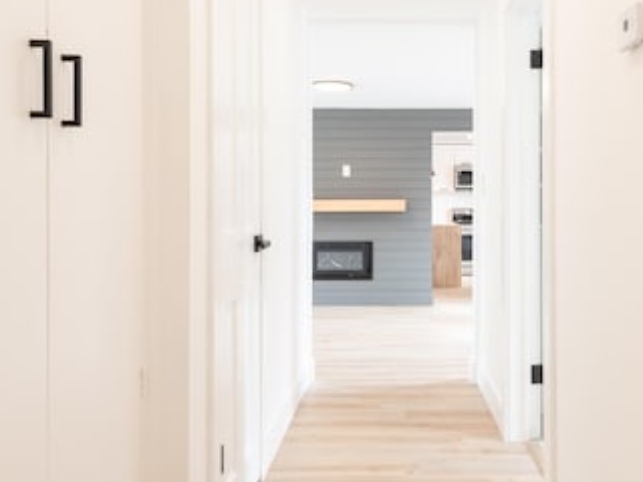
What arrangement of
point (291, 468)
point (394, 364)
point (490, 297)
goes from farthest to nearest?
1. point (394, 364)
2. point (490, 297)
3. point (291, 468)

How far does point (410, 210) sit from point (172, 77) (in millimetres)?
6628

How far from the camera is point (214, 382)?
211cm

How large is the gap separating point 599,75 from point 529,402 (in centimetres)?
190

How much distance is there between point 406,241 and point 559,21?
615 centimetres

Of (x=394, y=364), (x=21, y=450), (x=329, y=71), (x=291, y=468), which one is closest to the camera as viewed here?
(x=21, y=450)

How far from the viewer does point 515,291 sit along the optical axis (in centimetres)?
332

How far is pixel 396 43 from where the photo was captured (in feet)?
17.3

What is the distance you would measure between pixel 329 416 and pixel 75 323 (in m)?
2.51

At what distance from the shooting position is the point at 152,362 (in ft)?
6.27

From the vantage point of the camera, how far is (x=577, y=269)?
6.74 feet

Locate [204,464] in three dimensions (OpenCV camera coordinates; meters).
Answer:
(-0.32, 0.63, 2.07)

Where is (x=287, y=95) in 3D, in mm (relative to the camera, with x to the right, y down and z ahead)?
(-168, -749, 3686)

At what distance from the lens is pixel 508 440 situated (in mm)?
3289

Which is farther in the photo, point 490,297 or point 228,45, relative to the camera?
point 490,297

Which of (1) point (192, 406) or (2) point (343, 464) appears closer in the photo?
(1) point (192, 406)

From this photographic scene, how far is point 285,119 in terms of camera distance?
3.58m

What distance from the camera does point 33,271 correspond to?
133 cm

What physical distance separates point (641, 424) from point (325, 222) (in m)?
7.00

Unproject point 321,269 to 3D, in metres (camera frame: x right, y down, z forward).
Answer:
(0.02, 0.33, 8.46)

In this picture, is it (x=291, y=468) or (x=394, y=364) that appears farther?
(x=394, y=364)

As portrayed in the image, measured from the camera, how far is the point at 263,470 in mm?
2971

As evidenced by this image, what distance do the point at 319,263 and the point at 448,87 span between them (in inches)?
104
